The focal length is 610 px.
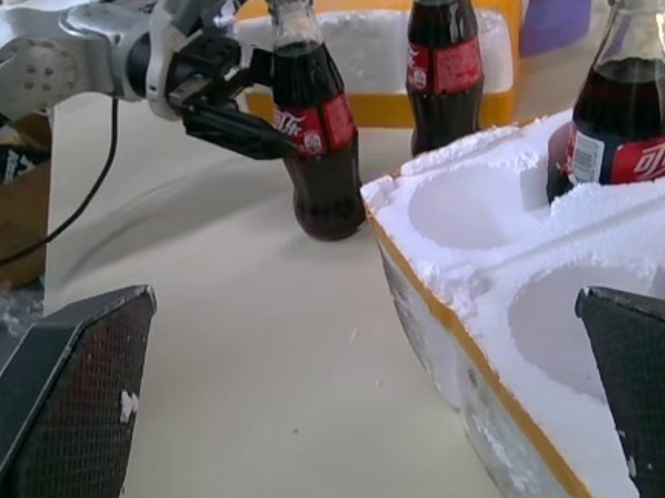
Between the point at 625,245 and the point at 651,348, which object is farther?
the point at 625,245

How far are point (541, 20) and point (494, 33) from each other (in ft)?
0.25

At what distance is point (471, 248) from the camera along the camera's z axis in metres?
0.29

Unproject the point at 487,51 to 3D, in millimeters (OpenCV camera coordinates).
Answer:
(118, -152, 484)

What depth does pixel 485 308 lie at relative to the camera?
0.25 meters

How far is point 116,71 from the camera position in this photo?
1.409 feet

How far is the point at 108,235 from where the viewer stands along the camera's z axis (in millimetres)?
496

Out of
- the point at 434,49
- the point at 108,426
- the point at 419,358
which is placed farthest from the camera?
the point at 434,49

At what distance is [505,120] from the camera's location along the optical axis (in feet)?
1.68

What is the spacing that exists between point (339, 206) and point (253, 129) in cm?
8.0

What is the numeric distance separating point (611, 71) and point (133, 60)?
300 mm

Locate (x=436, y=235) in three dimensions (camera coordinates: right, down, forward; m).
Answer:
(0.049, -0.006, 0.296)

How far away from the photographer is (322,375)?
0.35 m

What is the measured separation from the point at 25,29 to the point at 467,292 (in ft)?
1.16

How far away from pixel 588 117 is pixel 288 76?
0.17m

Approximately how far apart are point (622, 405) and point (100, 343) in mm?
75

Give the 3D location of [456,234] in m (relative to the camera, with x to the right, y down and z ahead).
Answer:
(0.059, -0.007, 0.300)

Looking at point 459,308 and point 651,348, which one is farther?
point 459,308

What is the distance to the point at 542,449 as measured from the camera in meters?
0.21

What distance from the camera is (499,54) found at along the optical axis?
487 mm

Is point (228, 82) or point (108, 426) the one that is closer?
point (108, 426)

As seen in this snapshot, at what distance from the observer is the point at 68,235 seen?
50.9cm

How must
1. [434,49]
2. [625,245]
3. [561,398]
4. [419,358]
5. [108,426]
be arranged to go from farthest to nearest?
1. [434,49]
2. [419,358]
3. [625,245]
4. [561,398]
5. [108,426]
